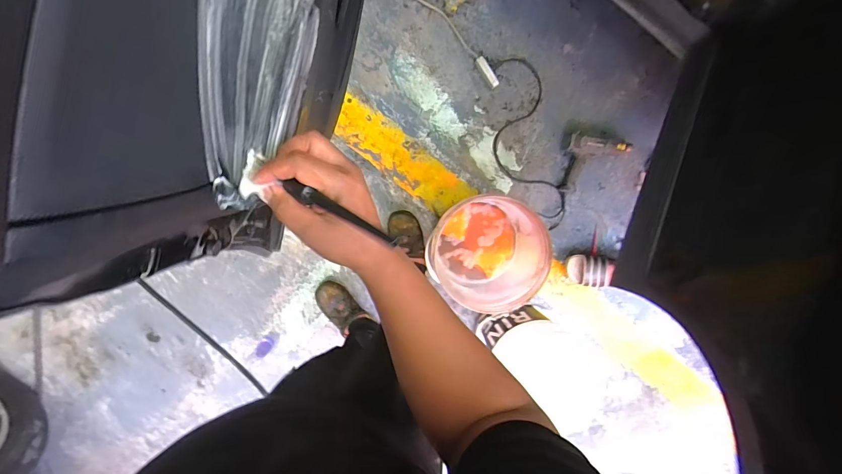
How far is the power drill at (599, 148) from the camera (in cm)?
126.0
